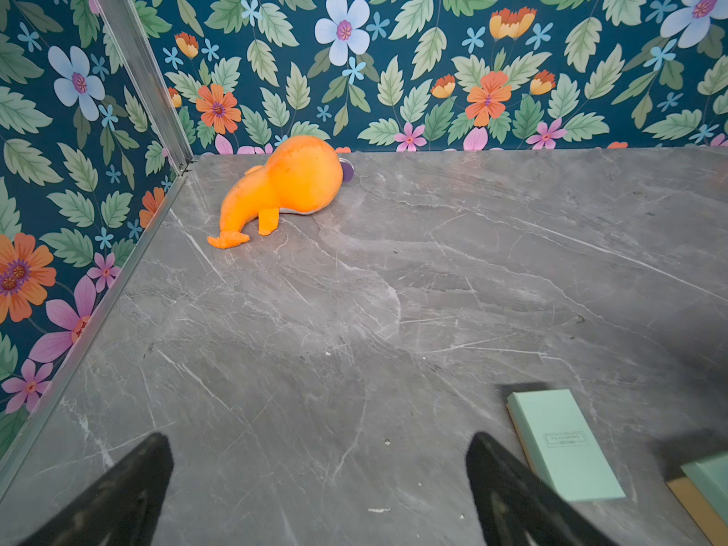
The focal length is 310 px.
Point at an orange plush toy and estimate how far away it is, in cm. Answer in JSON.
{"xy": [294, 184], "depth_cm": 43.8}
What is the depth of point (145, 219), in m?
0.580
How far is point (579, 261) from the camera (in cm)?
40.0
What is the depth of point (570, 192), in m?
0.480
